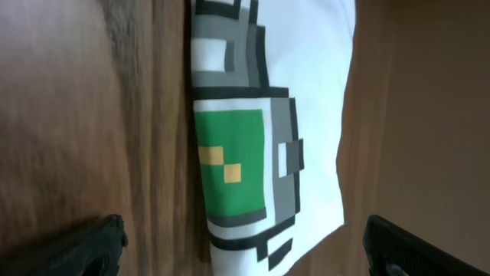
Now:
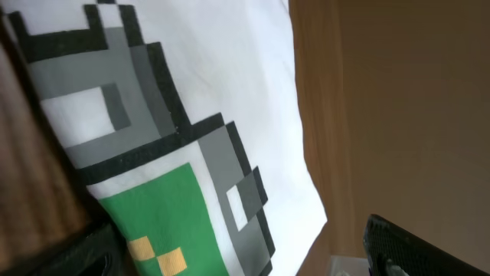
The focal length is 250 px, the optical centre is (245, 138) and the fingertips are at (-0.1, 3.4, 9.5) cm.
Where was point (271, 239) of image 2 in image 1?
[299, 201]
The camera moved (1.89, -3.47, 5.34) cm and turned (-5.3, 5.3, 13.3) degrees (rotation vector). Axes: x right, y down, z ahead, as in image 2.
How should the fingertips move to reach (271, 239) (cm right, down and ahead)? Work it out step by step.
In image 1: (299, 201)
Lens distortion: small
Corrected for the turn = (299, 201) rotated by (5.3, -5.3, -13.3) degrees = (285, 165)
Disparity in y = 165 - 239 = -74 px
Pixels from centre = 165 - 138 = 27 px
Depth = (focal length * move down - pixels from centre * move ahead) / disparity = (250 * (-3.47) - 27 * 5.34) / (-74) = (-867.5 - 144.18) / (-74) = -1011.68 / (-74) = 13.7 cm
Right of the camera = (x - centre x) * depth / focal length = (271 - 245) * 13.7 / 250 = 1.4 cm
Down from the camera = (y - centre y) * depth / focal length = (239 - 138) * 13.7 / 250 = 5.5 cm
From the fingertips = (right, down, depth) - fingertips = (1.4, 5.5, 13.7) - (-0.1, 3.4, 9.5) = (1.5, 2.1, 4.2) cm
Between the fingers? no
